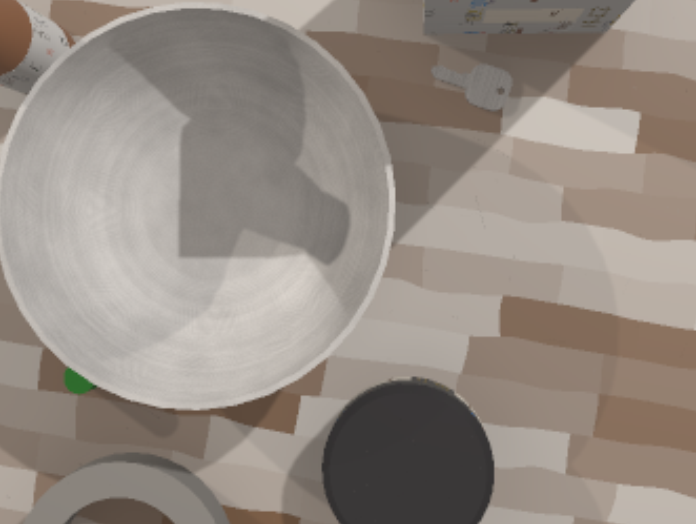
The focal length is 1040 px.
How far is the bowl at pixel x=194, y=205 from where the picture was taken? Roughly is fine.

About 56 cm

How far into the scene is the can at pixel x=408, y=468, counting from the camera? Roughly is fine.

About 52 cm

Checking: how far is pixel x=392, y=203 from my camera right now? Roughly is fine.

About 49 cm

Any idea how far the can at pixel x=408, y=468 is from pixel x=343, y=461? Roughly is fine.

About 3 cm

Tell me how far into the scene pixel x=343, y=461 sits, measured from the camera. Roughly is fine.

About 53 cm

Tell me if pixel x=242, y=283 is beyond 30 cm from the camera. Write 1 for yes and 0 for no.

1

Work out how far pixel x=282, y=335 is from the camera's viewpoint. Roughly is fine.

About 54 cm

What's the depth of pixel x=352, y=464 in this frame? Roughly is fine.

About 53 cm

